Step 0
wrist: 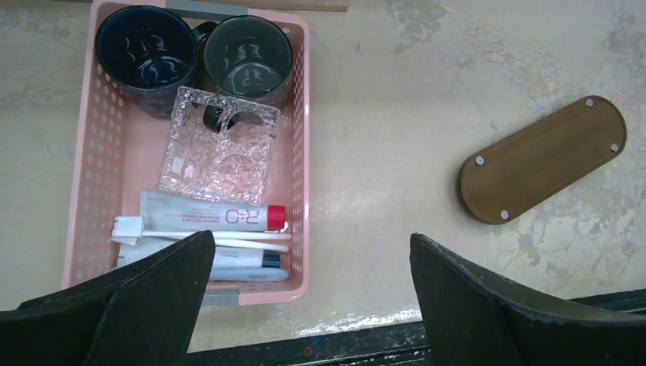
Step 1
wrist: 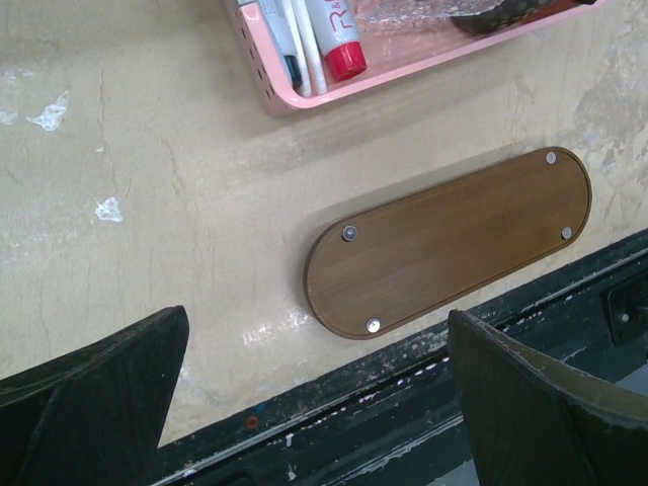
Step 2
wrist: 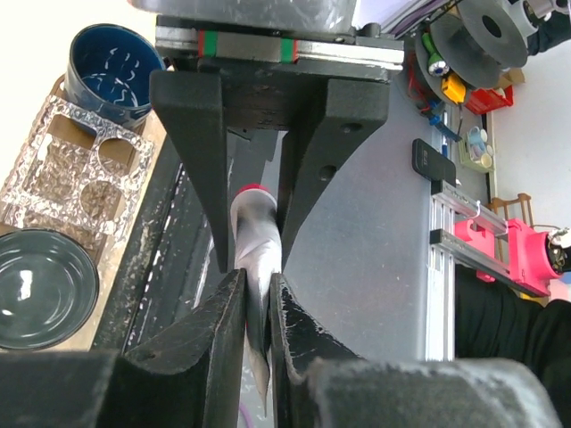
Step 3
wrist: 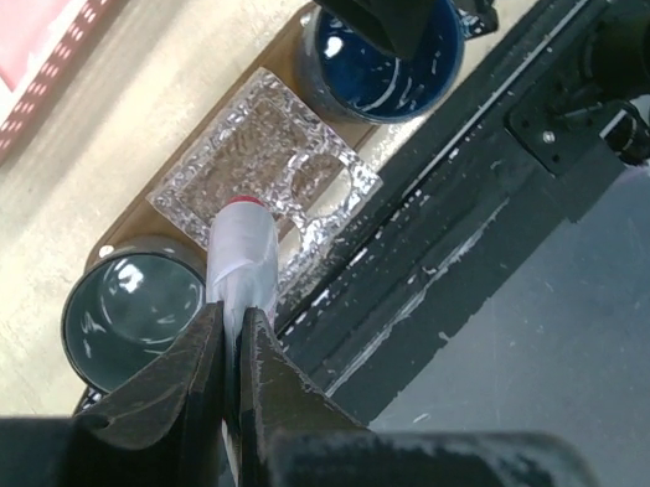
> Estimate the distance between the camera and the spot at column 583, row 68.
0.448 meters
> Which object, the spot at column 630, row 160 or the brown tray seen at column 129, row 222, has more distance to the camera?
the spot at column 630, row 160
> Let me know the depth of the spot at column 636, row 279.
0.506 meters
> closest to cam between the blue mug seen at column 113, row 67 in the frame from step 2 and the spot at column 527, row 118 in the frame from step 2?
the blue mug seen at column 113, row 67 in the frame from step 2
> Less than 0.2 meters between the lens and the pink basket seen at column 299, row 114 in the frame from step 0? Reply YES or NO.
NO
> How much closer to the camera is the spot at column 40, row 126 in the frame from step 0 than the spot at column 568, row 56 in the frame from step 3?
0.089 meters
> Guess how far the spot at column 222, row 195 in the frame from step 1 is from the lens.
0.334 meters
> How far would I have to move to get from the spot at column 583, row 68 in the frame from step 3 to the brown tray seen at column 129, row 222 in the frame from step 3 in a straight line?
0.375 meters
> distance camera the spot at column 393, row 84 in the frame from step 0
0.458 meters
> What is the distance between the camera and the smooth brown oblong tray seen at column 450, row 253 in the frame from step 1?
0.377 meters
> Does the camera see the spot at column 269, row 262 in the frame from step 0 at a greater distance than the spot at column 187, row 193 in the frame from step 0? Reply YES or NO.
YES
